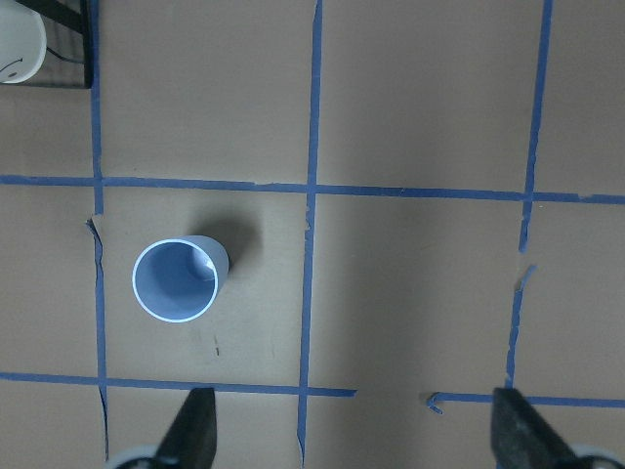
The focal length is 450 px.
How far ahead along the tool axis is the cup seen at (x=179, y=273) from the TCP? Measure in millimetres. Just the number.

353

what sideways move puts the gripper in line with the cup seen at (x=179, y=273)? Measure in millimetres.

left 167

